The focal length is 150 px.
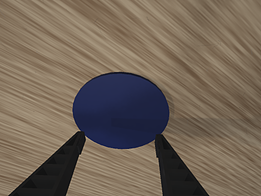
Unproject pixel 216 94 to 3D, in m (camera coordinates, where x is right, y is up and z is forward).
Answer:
(0.077, 0.003, 0.132)

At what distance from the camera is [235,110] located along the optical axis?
0.14 meters

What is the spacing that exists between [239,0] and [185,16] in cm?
3.3

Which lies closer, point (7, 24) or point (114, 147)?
point (7, 24)

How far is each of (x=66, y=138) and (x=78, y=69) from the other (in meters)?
0.09

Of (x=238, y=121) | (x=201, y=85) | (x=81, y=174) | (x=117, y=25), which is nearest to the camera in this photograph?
(x=117, y=25)

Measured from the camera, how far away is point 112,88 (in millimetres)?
125

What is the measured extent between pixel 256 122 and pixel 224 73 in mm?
73

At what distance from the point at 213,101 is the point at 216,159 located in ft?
0.30

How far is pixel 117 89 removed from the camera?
0.13 m

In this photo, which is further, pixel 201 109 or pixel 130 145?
pixel 130 145

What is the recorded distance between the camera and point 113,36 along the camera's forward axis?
0.11m

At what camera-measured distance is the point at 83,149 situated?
0.578 ft

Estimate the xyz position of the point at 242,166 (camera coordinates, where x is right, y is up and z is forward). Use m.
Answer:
(0.145, -0.088, 0.190)

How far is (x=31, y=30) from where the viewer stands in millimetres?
105

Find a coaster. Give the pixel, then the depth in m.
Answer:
(120, 110), 0.138 m

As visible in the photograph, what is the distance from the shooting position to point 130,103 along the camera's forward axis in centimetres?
13.4

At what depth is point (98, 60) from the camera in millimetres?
116
